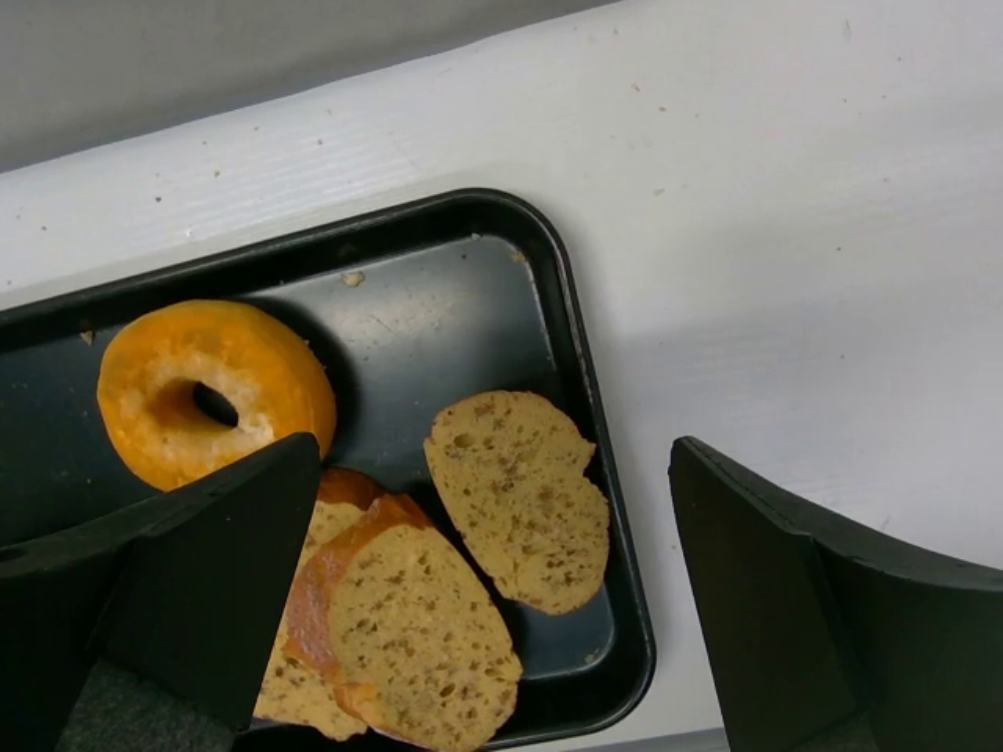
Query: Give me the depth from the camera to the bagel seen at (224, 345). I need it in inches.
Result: Somewhere near 9.5 inches.
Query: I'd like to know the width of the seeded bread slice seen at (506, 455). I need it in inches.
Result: That'd be about 2.2 inches.
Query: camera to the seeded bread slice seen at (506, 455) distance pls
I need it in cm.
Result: The depth is 24.0 centimetres.
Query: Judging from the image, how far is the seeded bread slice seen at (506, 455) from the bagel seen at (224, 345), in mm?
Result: It's about 119 millimetres.
